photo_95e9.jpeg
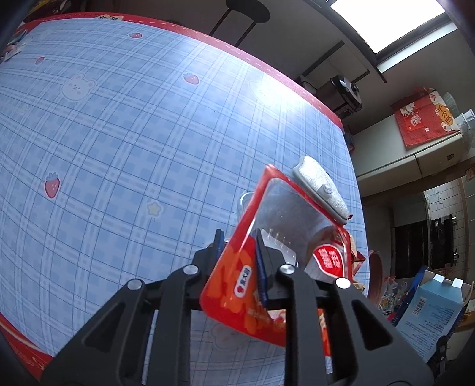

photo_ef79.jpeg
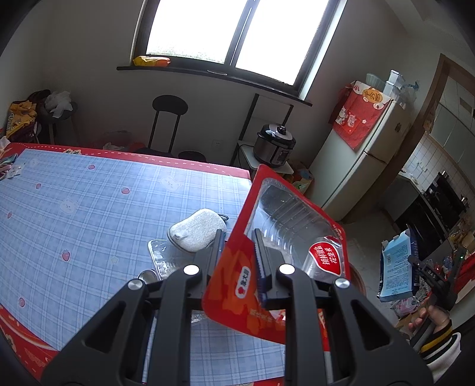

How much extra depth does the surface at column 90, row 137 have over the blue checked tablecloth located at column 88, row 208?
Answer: Around 71.9 centimetres, I think.
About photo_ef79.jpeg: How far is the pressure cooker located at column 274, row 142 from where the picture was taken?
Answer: Somewhere near 120.4 centimetres.
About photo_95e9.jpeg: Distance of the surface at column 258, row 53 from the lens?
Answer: 99.9 centimetres, roughly.
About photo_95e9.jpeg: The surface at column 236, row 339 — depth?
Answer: Roughly 17.6 centimetres from the viewpoint.
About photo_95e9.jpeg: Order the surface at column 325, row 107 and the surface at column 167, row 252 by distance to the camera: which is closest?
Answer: the surface at column 167, row 252
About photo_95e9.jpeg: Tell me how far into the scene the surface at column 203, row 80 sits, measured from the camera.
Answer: About 25.9 centimetres.
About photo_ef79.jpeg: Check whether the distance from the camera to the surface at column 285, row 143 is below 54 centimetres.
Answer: nope
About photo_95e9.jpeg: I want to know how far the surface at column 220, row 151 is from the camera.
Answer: It's 23.9 centimetres away.
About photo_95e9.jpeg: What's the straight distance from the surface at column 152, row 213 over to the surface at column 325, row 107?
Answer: Best guess: 49.9 centimetres.
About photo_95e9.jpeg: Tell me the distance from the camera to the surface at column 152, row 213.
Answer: Somewhere near 17.9 centimetres.
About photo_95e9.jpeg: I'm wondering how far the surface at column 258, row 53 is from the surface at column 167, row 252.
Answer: Around 132.2 centimetres, point to point.
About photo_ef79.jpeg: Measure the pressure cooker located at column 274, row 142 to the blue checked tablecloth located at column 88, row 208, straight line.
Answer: The distance is about 112.2 centimetres.
